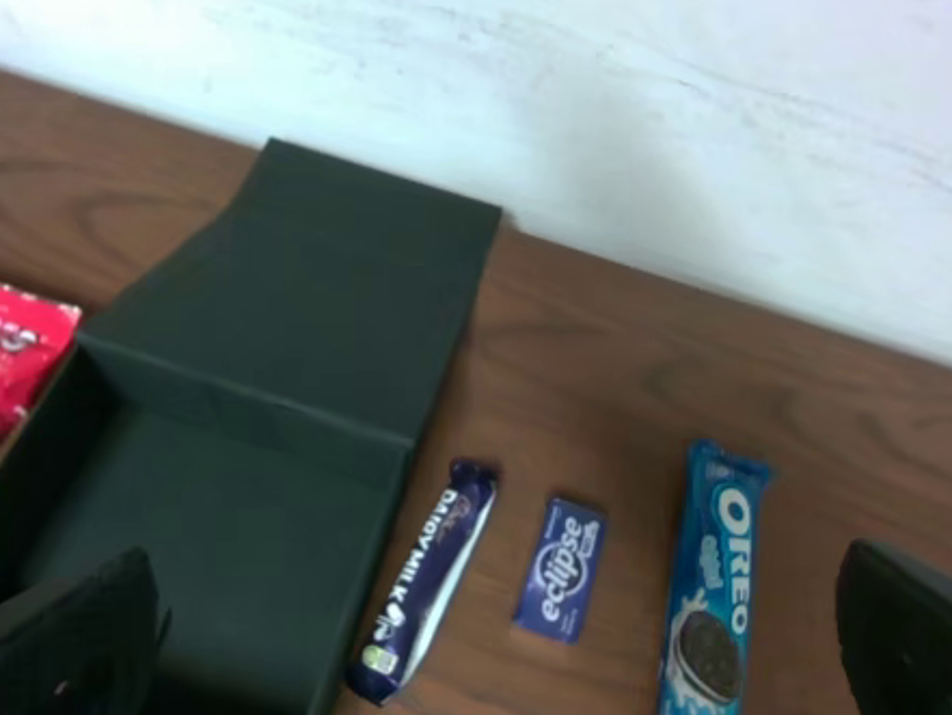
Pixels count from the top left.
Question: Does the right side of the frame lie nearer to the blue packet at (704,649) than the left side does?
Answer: yes

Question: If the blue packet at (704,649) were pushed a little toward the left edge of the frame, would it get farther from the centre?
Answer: no

